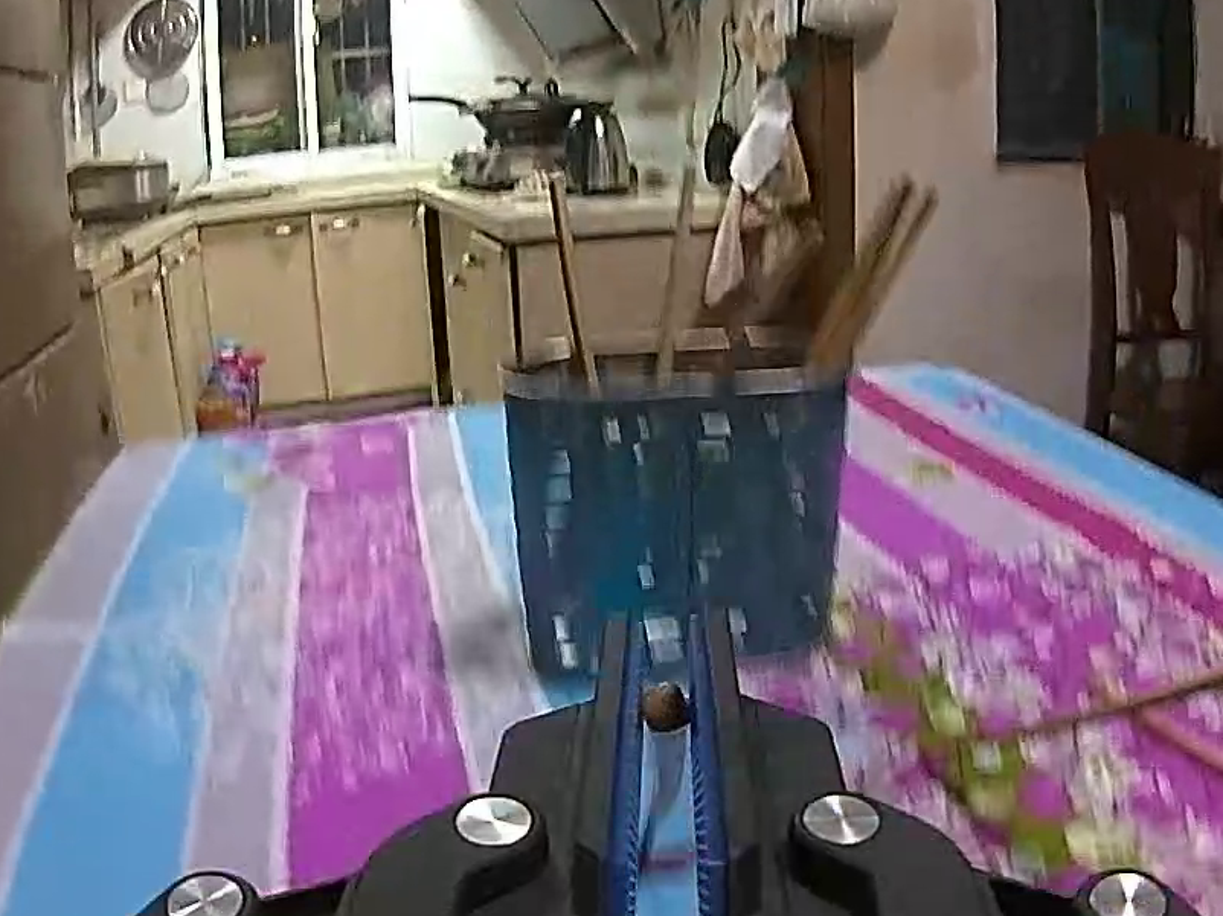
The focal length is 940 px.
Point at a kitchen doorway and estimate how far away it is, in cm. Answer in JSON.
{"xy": [418, 38], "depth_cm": 335.7}
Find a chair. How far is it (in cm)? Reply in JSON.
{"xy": [1149, 282], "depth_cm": 194.0}
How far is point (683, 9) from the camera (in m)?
2.205
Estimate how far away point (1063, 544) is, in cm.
52.3
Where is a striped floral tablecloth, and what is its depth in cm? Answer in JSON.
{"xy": [298, 650], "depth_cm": 43.5}
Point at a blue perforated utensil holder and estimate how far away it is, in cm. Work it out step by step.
Position in the image: (674, 514)
Opposite edges: (514, 526), (838, 521)
Size in pixels = √((838 − 514)² + (526 − 521)²) = 324 px
Physical size ≈ 14.2 cm
Distance = focal length × physical size / size in pixels = 940 × 14.2 / 324 = 41.2 cm
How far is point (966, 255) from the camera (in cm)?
180.4
